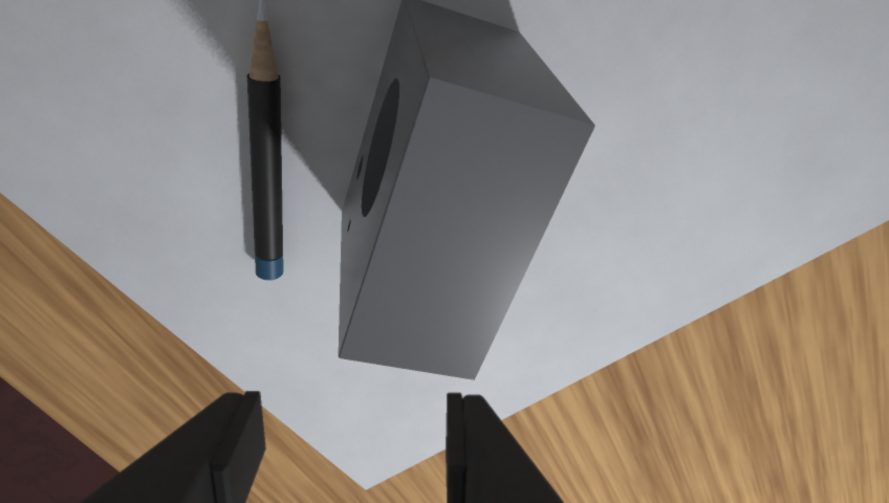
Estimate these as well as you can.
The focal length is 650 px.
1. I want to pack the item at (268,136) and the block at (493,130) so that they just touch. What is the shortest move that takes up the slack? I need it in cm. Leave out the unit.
2.6
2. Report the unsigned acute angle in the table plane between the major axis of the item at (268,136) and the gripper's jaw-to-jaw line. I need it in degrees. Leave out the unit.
84
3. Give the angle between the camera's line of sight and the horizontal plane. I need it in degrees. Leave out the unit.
56
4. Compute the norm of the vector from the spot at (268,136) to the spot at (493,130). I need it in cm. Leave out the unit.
12.1
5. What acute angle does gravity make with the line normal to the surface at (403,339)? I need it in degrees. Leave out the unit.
0
